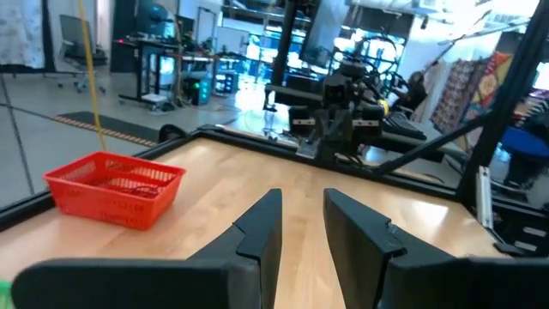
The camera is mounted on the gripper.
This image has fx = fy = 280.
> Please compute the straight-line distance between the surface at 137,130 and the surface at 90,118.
67.8 cm
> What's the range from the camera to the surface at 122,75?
479.0 cm
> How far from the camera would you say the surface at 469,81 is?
389.0 cm
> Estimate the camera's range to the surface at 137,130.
323.4 cm
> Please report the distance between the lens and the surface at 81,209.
36.5 cm
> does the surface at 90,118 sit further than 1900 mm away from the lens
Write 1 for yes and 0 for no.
1
